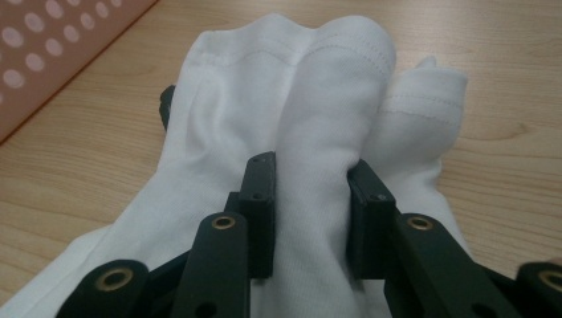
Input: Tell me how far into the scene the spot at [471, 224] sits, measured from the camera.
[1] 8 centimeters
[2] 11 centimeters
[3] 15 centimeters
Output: [2] 11 centimeters
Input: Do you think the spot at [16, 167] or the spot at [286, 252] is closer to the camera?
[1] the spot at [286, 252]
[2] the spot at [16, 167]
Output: [1] the spot at [286, 252]
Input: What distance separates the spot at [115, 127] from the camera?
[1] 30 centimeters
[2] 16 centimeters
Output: [2] 16 centimeters
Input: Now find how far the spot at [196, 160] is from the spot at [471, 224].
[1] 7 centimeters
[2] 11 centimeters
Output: [2] 11 centimeters
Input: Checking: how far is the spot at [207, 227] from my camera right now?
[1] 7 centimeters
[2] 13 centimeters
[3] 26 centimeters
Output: [1] 7 centimeters
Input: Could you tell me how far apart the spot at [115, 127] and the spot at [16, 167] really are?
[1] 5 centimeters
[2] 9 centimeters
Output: [1] 5 centimeters
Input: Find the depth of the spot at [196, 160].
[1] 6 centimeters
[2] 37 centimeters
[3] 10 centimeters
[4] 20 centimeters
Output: [3] 10 centimeters
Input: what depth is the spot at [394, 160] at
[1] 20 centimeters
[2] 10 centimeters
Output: [2] 10 centimeters
